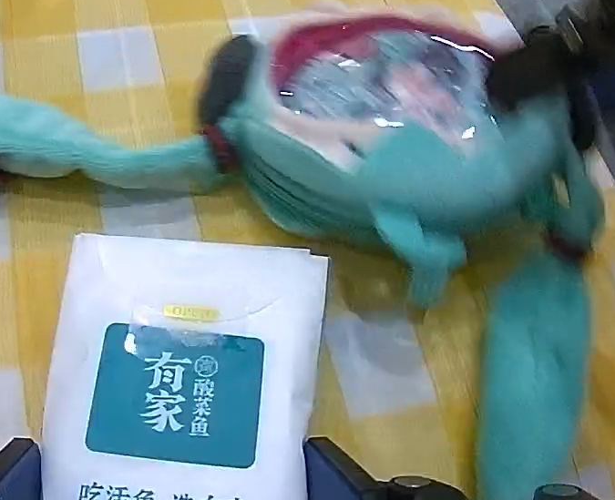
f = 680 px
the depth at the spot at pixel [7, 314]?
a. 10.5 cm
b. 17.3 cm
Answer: b
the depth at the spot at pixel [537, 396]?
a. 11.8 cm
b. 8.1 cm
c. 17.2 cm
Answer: c
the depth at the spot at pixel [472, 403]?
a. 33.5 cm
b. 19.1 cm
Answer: b
